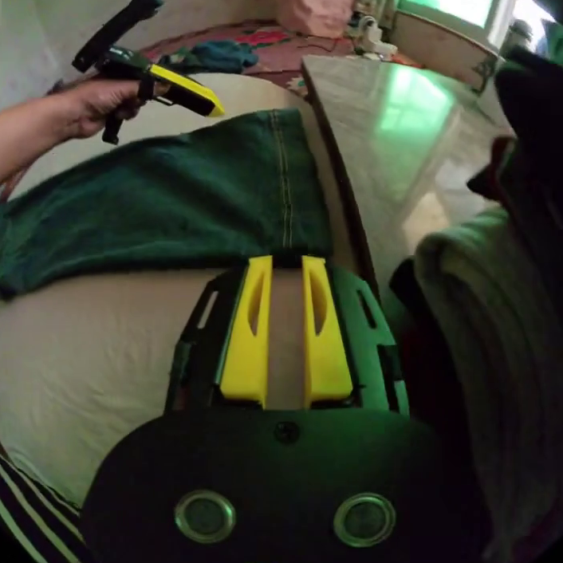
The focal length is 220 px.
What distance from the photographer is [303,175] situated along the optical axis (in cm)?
26.8

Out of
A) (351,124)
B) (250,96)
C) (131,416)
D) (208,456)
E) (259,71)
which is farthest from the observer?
(259,71)

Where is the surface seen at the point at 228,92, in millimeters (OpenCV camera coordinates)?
(-127, -437, 395)

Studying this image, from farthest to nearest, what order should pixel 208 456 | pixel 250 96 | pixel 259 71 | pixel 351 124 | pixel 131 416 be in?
pixel 259 71
pixel 250 96
pixel 351 124
pixel 131 416
pixel 208 456

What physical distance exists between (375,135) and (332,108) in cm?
9.0

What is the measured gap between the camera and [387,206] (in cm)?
21.7

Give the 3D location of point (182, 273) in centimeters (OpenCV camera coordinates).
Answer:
(-10.8, -0.7, 23.0)

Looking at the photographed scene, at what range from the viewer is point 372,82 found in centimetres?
31.4

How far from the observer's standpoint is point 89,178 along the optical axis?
11.95 inches

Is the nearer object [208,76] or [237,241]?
[237,241]

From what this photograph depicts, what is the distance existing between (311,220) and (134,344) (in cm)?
23.8

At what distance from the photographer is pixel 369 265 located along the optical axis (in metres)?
0.205

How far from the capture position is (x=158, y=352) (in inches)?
7.94

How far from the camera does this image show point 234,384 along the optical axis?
64mm

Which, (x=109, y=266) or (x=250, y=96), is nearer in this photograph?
(x=109, y=266)

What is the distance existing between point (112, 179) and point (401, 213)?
0.434 meters

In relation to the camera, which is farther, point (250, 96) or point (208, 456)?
point (250, 96)

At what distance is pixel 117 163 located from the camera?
299 mm

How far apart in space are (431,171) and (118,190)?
18.02 inches

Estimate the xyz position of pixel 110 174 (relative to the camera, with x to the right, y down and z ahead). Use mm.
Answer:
(-302, -179, 294)

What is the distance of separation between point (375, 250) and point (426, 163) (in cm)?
16.9

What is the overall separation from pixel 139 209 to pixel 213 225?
4.73 inches

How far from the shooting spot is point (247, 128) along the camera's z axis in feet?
0.988
